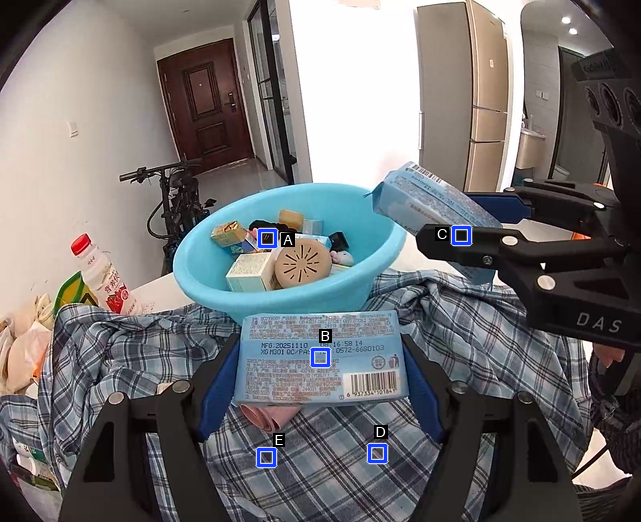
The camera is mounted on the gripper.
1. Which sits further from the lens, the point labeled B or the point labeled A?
point labeled A
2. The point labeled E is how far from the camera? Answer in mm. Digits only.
208
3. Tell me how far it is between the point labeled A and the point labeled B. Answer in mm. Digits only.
292
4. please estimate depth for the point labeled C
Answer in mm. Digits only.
87
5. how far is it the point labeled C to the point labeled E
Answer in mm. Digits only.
272
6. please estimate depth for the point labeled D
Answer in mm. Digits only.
191
